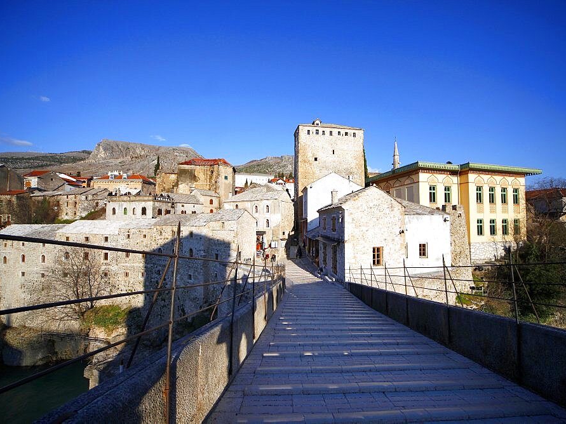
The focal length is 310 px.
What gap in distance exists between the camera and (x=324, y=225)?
26.3 m

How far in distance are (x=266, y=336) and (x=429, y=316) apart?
12.3ft

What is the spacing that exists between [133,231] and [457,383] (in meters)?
32.8

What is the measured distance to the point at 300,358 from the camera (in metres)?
5.42

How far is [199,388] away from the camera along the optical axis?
3235 millimetres

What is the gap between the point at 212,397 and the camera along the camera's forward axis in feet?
11.8

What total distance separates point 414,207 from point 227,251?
15.8 m

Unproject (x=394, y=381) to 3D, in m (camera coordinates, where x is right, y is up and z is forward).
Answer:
(1.59, -2.42, 4.35)

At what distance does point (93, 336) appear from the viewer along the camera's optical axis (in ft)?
92.3

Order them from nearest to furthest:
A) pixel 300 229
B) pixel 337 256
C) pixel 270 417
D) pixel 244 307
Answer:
pixel 270 417
pixel 244 307
pixel 337 256
pixel 300 229

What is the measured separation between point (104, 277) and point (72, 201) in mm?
24003

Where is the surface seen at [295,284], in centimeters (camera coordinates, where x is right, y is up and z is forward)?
(91, -501, 2143)

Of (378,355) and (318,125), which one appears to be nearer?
(378,355)

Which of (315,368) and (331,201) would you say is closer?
(315,368)

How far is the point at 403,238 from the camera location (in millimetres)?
22018

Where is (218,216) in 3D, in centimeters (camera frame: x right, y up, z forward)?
(-599, -39, 2899)

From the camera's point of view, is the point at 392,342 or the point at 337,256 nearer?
the point at 392,342

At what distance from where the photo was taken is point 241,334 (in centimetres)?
518

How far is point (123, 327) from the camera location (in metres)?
28.8

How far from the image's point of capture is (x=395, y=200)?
22302 mm

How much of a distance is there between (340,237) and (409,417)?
18.5 meters

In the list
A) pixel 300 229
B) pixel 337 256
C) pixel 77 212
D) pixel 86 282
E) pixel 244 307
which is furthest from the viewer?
pixel 77 212

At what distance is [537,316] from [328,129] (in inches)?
1579
